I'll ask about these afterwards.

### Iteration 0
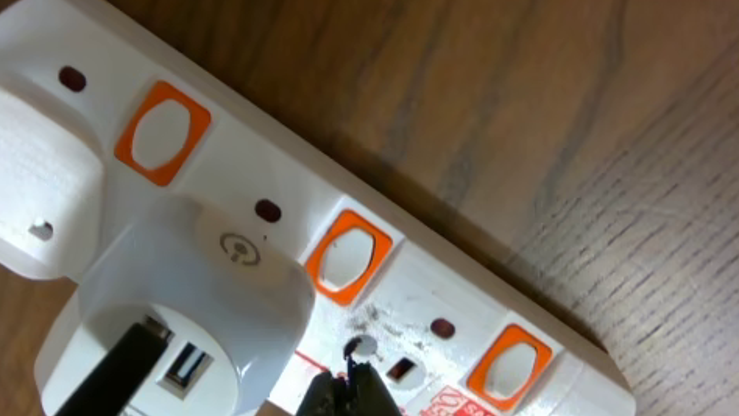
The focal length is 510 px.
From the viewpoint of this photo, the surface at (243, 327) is 0.097 m away.
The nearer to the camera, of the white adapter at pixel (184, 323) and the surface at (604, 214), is the white adapter at pixel (184, 323).

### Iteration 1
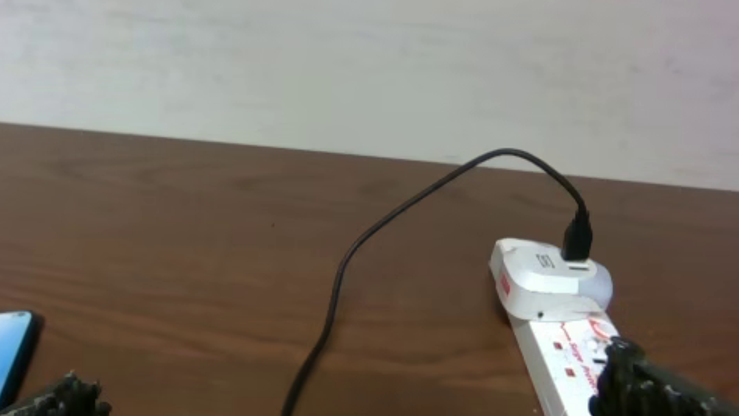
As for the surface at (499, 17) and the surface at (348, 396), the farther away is the surface at (499, 17).
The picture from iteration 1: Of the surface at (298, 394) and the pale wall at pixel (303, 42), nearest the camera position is the surface at (298, 394).
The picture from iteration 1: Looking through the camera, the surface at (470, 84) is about 0.574 m away.
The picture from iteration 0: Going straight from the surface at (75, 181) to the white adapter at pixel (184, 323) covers 0.052 m.
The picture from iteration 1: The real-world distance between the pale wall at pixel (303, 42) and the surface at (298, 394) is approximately 0.397 m.
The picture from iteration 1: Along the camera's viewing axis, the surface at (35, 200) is 0.421 m out.
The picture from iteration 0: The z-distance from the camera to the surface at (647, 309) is 0.155 m.
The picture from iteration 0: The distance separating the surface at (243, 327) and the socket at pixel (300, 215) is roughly 0.036 m.
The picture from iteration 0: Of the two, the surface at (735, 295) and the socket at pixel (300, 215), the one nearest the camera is the socket at pixel (300, 215).
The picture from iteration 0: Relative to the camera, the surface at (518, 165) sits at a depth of 0.140 m.
